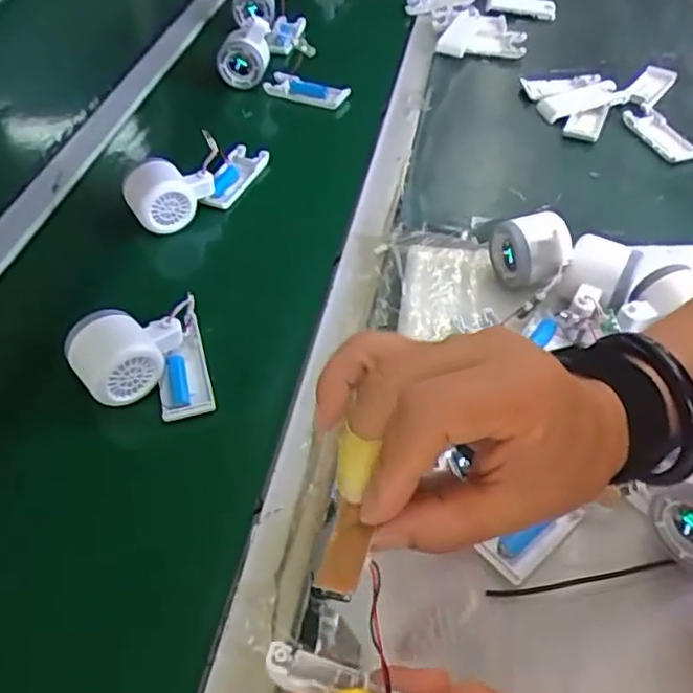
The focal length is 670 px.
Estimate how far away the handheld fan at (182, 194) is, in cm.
68.9
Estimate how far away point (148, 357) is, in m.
0.491
